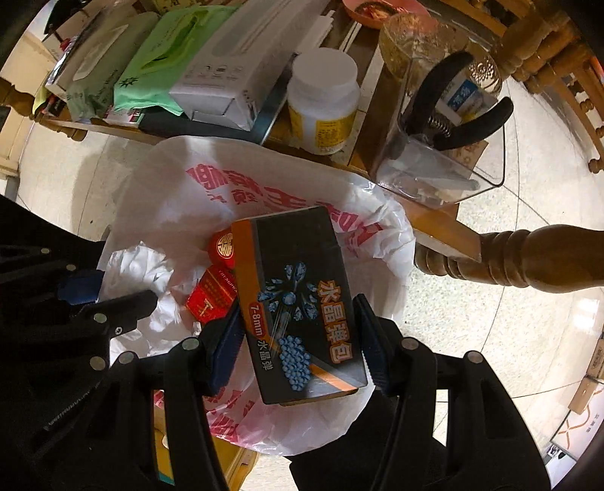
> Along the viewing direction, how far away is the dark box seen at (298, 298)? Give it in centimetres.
10.0 cm, roughly.
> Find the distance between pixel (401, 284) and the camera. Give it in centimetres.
13.5 cm, roughly.
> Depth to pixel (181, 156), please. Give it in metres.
It's about 0.158 m away.
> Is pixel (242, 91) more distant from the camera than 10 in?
No.
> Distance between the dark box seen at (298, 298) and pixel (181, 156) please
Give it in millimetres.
About 144 mm.
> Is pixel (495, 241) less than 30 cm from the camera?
Yes.
